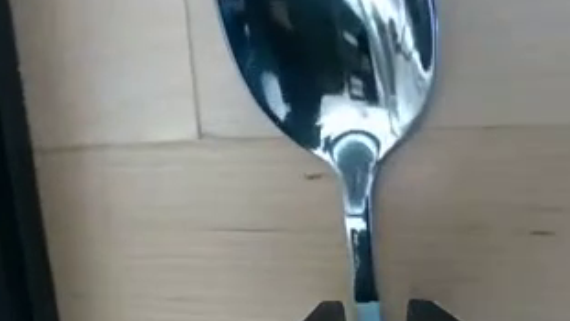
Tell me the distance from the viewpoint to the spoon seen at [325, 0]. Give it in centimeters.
9.6 centimeters

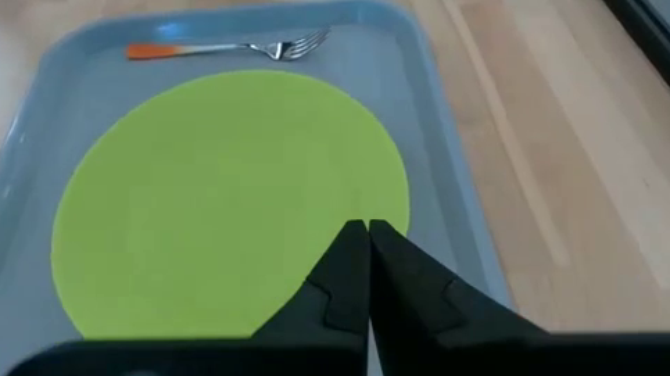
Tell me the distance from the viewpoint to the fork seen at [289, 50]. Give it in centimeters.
42.6 centimeters

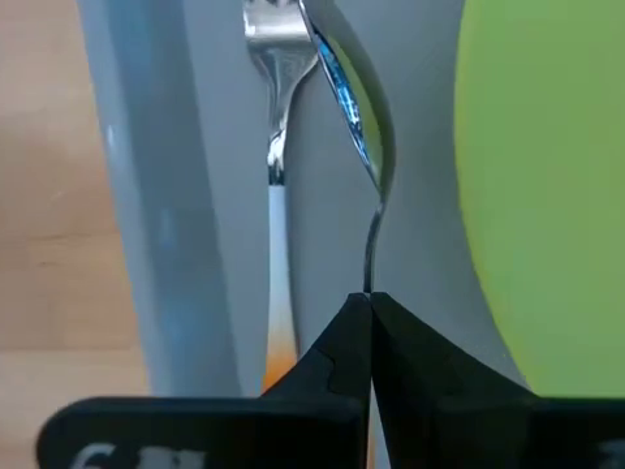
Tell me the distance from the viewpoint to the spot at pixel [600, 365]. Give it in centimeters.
10.1 centimeters

